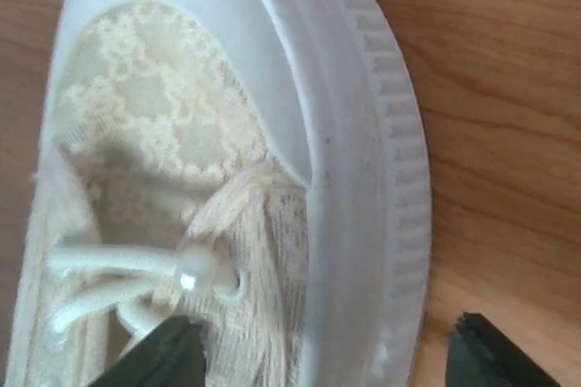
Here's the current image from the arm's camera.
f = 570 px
The shoe is positioned to the gripper's left.
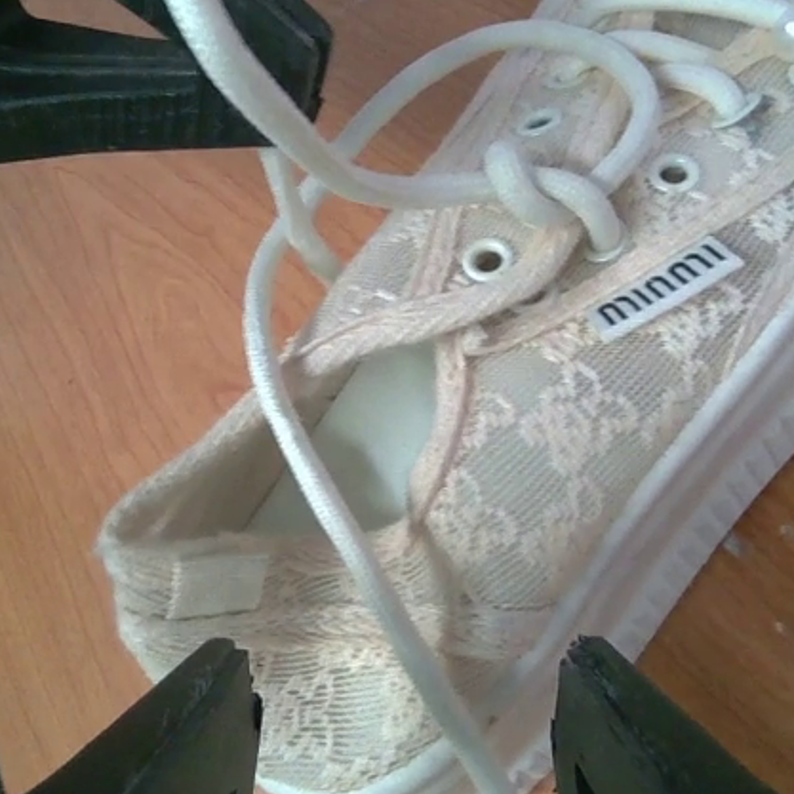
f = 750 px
The shoe is positioned to the gripper's right.
